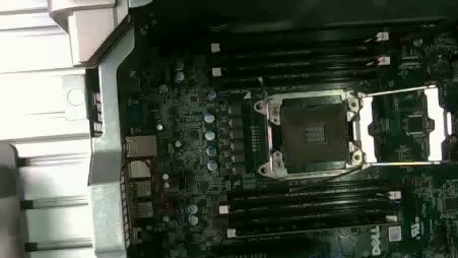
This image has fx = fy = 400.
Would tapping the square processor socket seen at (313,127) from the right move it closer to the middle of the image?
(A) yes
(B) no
A
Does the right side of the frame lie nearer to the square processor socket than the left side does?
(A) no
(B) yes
B
